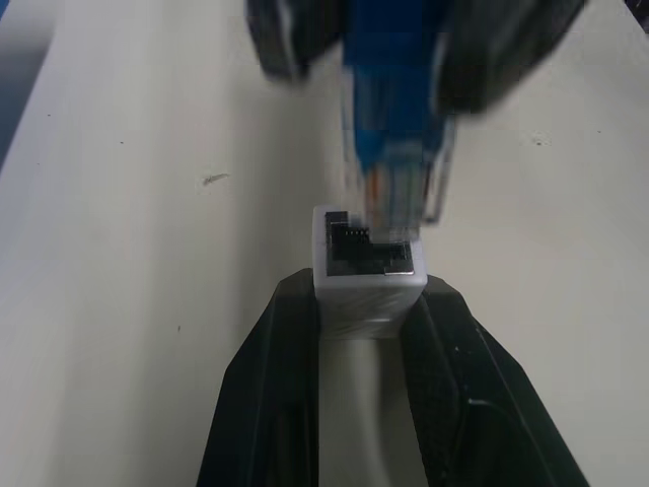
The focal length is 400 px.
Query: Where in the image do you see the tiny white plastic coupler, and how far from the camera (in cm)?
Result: <367, 266>, 7.5 cm
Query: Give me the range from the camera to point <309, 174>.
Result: 12.4 cm
